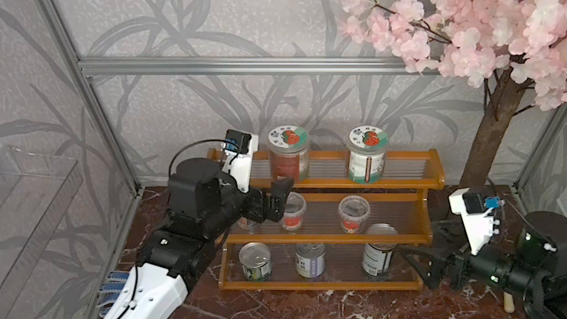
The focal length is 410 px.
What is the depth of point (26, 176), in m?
0.819
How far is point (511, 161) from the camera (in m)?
1.216
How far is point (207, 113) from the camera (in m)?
1.089
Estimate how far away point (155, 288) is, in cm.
49.0
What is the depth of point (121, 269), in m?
1.041
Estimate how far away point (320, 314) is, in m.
0.965
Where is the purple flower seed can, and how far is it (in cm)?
(310, 258), 95.7 cm
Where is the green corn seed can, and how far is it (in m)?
(254, 257), 0.974 m
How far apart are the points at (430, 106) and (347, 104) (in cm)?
22.3
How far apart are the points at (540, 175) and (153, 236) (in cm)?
110.6
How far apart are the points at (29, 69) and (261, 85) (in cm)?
48.9
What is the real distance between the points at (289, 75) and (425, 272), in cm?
62.6
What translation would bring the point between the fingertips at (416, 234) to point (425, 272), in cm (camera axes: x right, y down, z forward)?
-0.1, 5.4, -5.5
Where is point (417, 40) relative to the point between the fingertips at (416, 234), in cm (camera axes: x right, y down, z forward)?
-1.3, -29.5, -5.7
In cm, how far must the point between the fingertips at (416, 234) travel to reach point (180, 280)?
37.8
